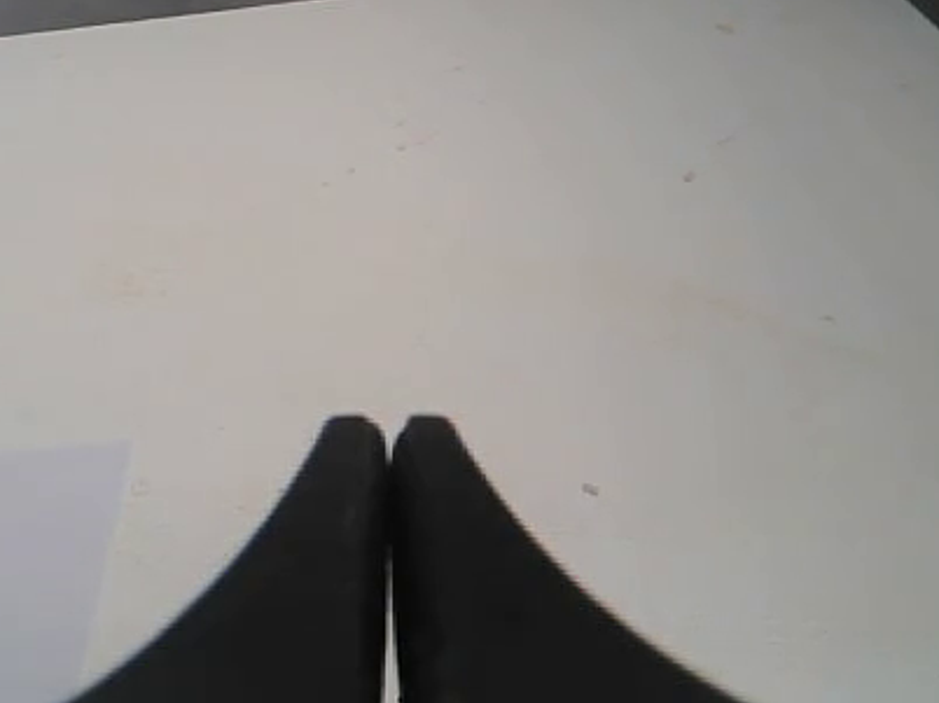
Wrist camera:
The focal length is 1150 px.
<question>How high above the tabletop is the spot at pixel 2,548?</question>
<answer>It's 0.0 centimeters up.</answer>
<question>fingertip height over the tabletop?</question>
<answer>I'd estimate 17.2 centimeters.</answer>
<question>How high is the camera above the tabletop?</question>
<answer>The camera is at 26.8 centimeters.</answer>
